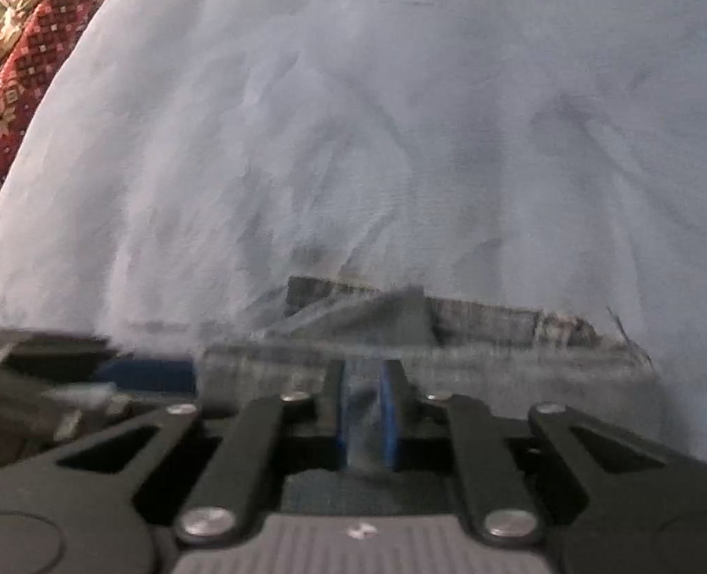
For the log: distance between point [546, 202] and point [11, 287] (centimeters)? Around 48.6 cm.
Point [701, 431] or point [597, 183]: which one is farther away from the camera? Point [597, 183].
Can you estimate how far point [268, 253] is from point [597, 183] (centimeters)? Around 16.8 cm.
Would you say point [450, 45] or point [546, 202] is farther from the camera? Point [450, 45].
Compute the depth of point [268, 253] in camera coordinates. I need it in centimeters. Around 27.4 cm.
Camera distance of point [640, 113] (centimeters)? Around 18.1 cm.
what depth is point [11, 287] at
I need it in centimeters. Around 44.1 cm.
Q: distance between point [701, 431] and point [450, 45] (centimeters)? Around 21.8 cm.
